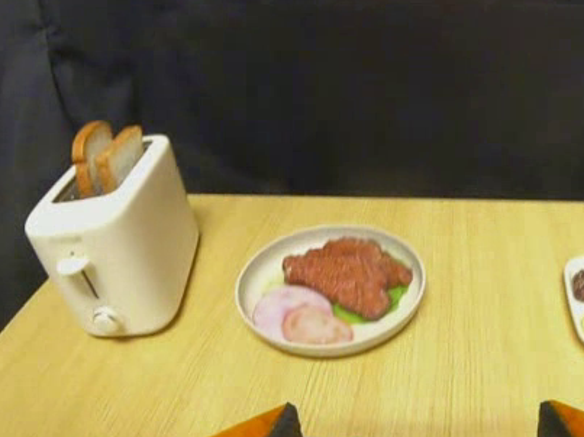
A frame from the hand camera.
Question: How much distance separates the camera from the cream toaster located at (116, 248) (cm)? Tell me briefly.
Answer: Around 42.7 cm.

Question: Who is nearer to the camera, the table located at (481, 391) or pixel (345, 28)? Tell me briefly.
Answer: The table located at (481, 391) is closest.

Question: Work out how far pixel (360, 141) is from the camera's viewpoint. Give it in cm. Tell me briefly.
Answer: Roughly 75.0 cm from the viewpoint.

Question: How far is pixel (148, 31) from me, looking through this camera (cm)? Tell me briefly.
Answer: Pixel (148, 31) sits about 76.8 cm away.

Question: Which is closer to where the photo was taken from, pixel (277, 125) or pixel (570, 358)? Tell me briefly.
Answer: It's pixel (570, 358).

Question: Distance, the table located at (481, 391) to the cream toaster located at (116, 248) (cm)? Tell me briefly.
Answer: I'd say 35.7 cm.

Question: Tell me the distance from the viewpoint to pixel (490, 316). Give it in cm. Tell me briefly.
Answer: It's roughly 43.5 cm from the lens.

